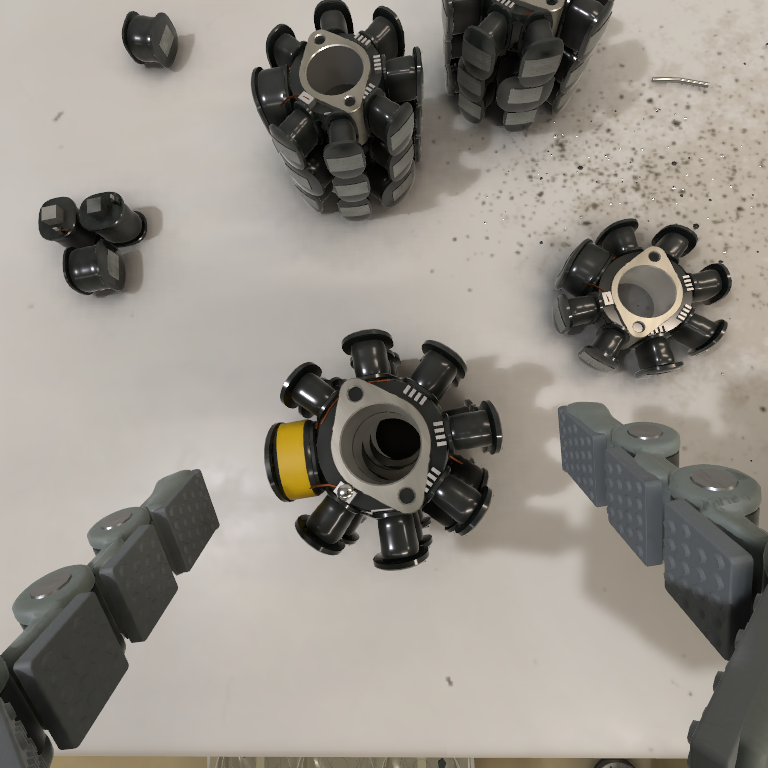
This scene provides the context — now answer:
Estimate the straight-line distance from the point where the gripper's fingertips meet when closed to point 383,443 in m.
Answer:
0.12

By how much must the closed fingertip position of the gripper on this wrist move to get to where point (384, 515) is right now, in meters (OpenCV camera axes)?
(0.001, 0.018, 0.008)

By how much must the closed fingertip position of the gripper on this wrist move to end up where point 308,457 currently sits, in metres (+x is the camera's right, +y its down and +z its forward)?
(-0.026, -0.001, 0.015)

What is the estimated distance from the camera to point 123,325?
0.970ft

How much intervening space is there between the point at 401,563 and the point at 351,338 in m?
0.08

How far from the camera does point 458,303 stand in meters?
0.27

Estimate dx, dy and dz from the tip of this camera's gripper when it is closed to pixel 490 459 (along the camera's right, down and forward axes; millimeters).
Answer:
(62, 16, 108)

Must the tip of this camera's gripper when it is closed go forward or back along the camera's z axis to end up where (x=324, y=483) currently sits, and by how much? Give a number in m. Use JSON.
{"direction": "forward", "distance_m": 0.020}

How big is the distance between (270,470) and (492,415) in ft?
0.27

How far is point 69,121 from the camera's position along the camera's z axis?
0.33 meters

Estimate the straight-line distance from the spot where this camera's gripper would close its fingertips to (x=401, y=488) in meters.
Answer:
0.01

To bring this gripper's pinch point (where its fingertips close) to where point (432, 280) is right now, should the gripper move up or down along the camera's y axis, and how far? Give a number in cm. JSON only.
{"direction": "up", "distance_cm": 9.2}

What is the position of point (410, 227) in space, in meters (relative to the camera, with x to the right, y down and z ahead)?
(0.017, -0.101, 0.287)

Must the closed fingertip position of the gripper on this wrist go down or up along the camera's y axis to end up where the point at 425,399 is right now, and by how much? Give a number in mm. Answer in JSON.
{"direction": "up", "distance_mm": 22}

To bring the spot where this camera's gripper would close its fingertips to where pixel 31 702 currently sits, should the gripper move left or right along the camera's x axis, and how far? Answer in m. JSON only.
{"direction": "left", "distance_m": 0.067}

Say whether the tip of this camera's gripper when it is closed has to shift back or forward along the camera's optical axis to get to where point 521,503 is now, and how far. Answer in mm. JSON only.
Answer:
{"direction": "forward", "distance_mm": 102}

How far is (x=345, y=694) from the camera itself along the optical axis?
24.1 centimetres

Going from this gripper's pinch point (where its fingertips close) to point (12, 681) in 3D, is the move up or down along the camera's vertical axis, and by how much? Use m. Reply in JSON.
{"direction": "down", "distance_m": 0.027}

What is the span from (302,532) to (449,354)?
0.08 meters

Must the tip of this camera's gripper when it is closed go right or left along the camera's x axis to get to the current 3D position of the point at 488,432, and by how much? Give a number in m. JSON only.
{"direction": "right", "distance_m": 0.038}
